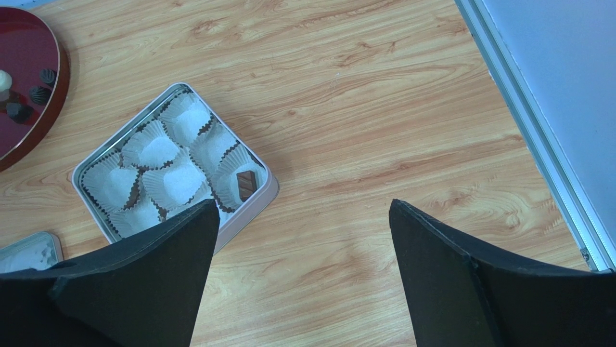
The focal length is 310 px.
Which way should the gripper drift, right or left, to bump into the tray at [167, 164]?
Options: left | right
left
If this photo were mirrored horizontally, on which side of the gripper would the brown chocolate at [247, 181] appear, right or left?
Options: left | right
right
